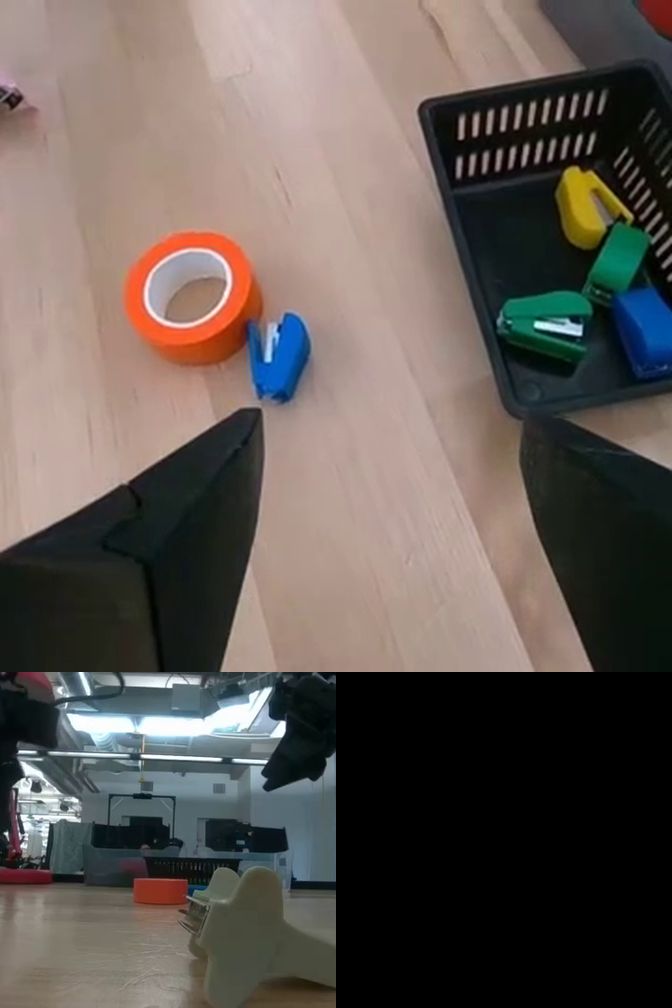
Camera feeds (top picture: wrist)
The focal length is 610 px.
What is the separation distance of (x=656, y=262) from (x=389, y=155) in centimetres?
14.6

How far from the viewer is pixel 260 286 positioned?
306 millimetres

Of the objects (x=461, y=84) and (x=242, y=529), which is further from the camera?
(x=461, y=84)

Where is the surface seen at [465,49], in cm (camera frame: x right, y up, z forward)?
(7.8, 17.2, 36.1)

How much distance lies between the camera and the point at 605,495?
0.257 feet

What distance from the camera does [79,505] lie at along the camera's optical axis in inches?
10.55

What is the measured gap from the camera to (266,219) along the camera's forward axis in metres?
0.323

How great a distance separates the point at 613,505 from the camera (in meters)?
0.077

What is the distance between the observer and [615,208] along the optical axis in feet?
0.927

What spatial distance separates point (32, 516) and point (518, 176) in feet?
0.934

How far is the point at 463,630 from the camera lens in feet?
0.760

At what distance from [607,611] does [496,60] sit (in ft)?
1.134

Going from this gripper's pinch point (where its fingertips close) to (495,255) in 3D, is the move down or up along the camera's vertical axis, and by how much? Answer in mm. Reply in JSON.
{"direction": "up", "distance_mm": 58}

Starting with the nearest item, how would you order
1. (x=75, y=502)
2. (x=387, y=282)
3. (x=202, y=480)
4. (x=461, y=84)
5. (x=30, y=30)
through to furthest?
(x=202, y=480) < (x=75, y=502) < (x=387, y=282) < (x=461, y=84) < (x=30, y=30)

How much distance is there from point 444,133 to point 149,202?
0.164m

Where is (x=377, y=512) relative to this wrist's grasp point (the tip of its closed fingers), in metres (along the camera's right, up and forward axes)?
(0.006, -0.056, 0.145)

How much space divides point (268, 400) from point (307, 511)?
53mm

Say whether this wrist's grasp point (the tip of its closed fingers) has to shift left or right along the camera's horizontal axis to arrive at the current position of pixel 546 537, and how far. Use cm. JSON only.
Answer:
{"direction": "right", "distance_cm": 2.2}

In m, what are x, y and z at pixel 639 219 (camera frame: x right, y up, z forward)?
(0.146, 0.056, 0.290)

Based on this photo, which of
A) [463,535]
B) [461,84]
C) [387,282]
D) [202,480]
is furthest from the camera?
[461,84]

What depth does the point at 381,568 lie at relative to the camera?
0.801ft

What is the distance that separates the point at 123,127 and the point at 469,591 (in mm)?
313

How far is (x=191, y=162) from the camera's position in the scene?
0.345 metres

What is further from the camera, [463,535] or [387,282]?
[387,282]

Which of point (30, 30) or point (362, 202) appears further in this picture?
point (30, 30)

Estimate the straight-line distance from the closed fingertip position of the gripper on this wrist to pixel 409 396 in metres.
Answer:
0.166

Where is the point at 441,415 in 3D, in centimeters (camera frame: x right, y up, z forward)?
(4.7, -3.5, 26.8)
